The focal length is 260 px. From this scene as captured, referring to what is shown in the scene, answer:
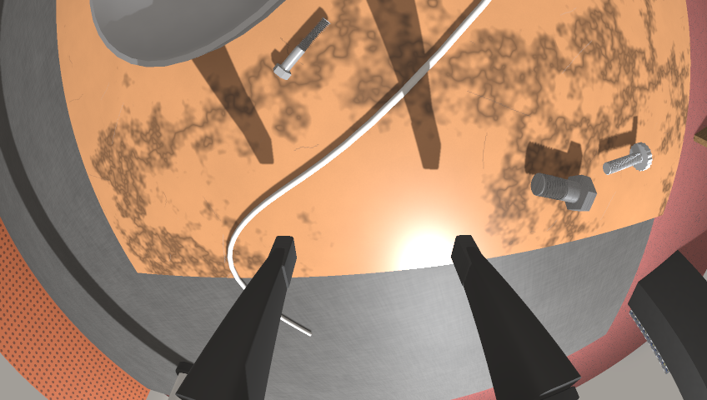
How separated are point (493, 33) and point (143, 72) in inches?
8.98

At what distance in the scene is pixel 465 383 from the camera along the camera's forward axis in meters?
0.31

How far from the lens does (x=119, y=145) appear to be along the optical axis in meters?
0.15

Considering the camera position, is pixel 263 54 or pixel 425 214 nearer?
pixel 263 54

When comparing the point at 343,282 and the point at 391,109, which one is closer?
the point at 391,109

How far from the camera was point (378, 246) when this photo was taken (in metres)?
0.19

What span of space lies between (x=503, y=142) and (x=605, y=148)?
10.6 centimetres

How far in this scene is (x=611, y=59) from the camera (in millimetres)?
107

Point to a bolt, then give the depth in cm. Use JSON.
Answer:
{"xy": [299, 51], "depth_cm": 12.2}

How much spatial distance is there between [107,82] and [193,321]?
27.3 cm

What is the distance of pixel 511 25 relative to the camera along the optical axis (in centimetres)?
11.2

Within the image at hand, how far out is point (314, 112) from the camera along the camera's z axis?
0.14 meters

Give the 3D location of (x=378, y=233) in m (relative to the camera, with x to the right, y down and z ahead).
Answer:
(0.017, 0.023, 0.182)

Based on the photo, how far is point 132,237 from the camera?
7.91 inches

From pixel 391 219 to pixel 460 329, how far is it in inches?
6.34

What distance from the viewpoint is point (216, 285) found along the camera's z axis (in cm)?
22.0

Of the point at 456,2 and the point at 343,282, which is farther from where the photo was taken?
the point at 343,282

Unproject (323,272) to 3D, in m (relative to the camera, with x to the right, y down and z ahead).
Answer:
(-0.024, 0.057, 0.202)
